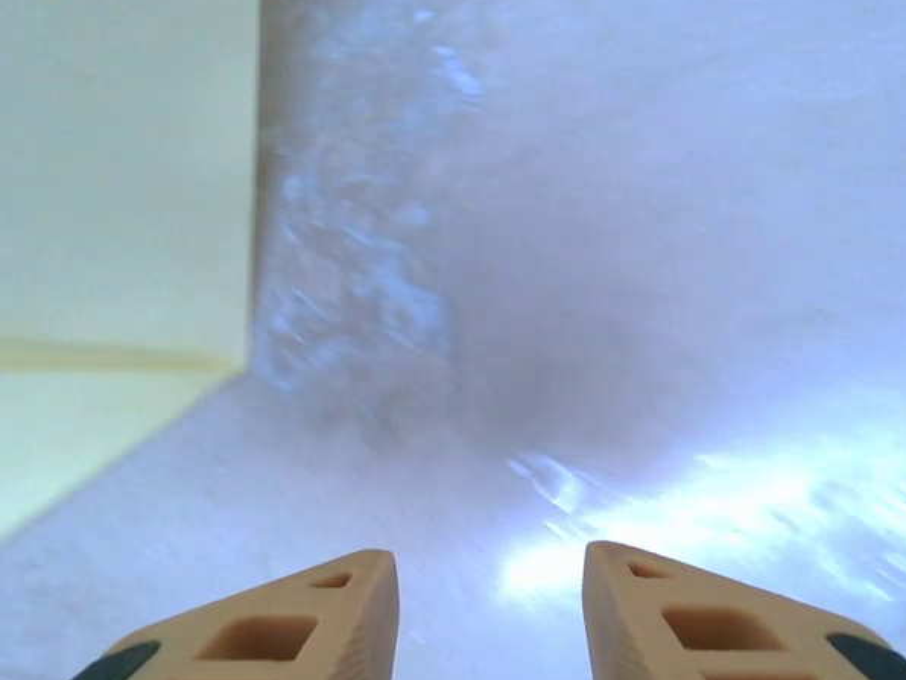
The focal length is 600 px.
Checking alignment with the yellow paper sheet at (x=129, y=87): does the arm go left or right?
left
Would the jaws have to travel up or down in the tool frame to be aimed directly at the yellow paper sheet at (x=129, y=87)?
Up.
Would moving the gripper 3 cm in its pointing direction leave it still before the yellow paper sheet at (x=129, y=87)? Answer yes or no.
Yes.
